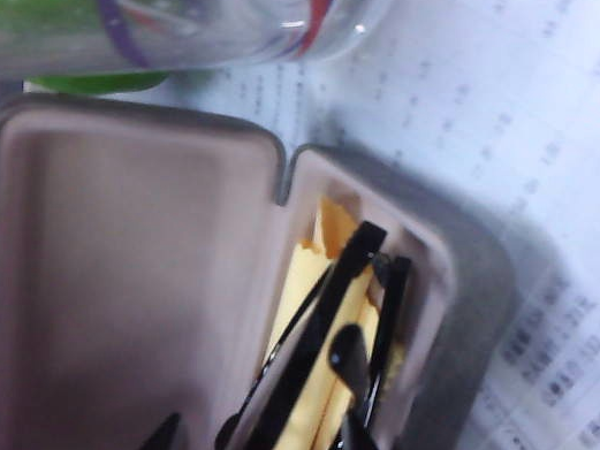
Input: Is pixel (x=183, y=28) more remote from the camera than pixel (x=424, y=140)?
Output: No
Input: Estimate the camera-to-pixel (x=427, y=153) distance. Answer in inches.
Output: Pixel (x=427, y=153) sits about 4 inches away.
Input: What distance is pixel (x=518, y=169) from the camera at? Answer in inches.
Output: I'd say 4 inches.
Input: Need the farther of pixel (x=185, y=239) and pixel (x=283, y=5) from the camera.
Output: Pixel (x=185, y=239), I'd say.
